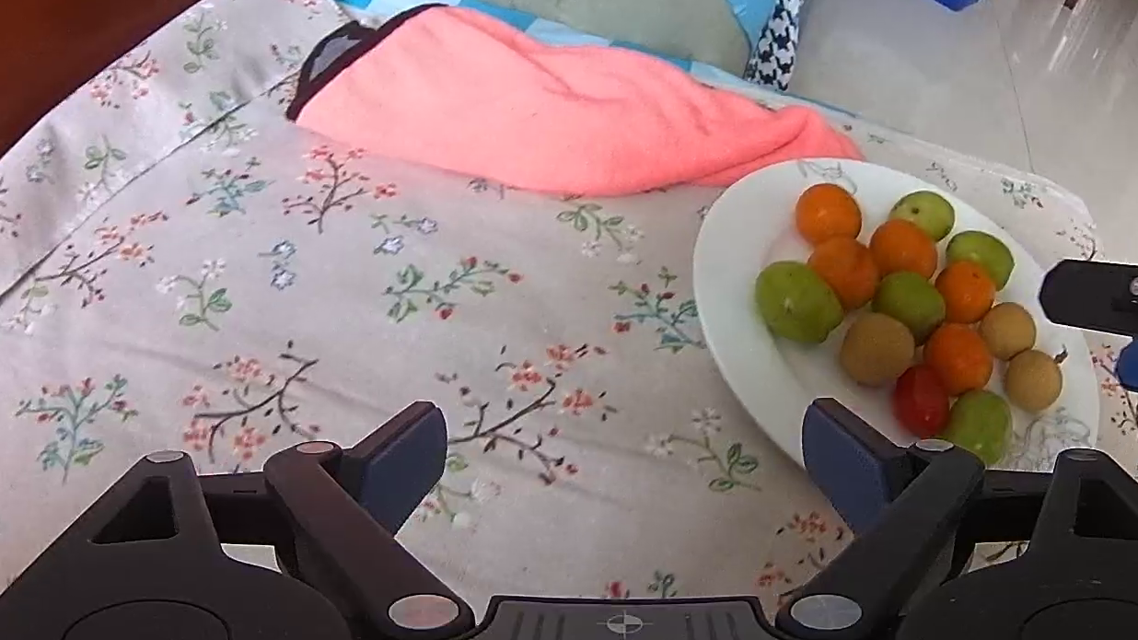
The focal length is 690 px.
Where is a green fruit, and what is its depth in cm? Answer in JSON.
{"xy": [797, 301], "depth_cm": 25.5}
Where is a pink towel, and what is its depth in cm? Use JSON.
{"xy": [465, 93], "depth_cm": 31.9}
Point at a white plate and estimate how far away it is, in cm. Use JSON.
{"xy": [776, 376], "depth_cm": 24.7}
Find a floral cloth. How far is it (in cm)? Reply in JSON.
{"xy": [168, 268], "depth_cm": 23.9}
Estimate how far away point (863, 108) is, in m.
1.08
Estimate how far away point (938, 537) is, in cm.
7.3
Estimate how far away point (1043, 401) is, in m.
0.25
